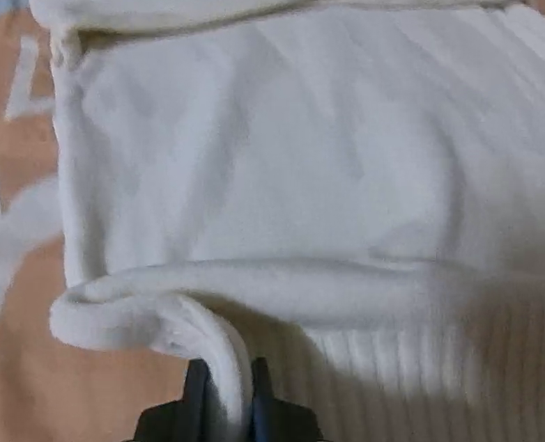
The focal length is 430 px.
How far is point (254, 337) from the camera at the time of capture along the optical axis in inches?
5.15

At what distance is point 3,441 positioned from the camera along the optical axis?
115 millimetres

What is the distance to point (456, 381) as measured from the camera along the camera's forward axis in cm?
12.5

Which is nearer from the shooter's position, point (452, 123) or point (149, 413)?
point (149, 413)

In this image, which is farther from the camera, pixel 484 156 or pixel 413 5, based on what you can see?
pixel 413 5

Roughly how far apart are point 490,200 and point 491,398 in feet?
0.295

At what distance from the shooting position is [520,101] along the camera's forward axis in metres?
0.224

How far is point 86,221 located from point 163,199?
0.111 feet

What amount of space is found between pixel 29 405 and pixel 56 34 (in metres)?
0.229

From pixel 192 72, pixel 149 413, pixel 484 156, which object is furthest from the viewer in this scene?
pixel 192 72

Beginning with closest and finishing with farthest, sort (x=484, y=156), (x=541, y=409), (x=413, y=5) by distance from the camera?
(x=541, y=409)
(x=484, y=156)
(x=413, y=5)

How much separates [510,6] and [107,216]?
360 mm

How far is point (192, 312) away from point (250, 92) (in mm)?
130

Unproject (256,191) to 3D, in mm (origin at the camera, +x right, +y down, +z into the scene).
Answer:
(-7, -13, 180)

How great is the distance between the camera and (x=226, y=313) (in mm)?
134

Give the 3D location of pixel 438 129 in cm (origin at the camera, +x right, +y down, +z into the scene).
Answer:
(8.4, -4.7, 20.2)

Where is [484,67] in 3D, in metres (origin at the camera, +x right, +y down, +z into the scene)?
(0.139, -0.101, 0.243)

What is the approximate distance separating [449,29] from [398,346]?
0.792 ft

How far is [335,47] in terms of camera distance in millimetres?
242

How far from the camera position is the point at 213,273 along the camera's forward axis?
13.8 centimetres

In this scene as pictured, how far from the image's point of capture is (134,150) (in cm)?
19.1

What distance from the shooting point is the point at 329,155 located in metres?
0.189

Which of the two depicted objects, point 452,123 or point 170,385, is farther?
point 452,123
